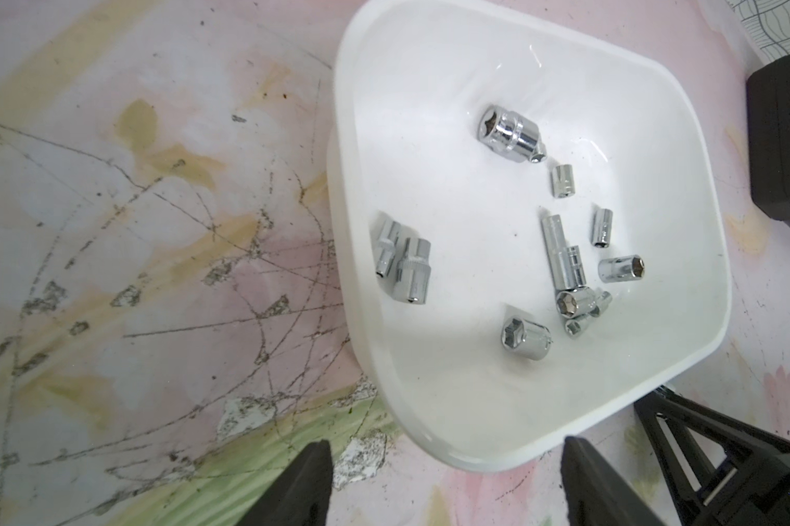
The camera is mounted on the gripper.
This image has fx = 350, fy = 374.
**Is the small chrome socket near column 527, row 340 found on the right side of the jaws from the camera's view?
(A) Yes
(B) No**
A

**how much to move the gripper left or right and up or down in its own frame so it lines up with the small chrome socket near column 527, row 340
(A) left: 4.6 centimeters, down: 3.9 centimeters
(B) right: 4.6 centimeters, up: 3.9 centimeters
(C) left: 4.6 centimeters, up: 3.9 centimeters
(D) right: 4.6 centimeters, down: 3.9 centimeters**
D

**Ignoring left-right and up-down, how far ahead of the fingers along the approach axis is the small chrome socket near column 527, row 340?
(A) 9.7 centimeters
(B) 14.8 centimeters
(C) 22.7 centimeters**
A

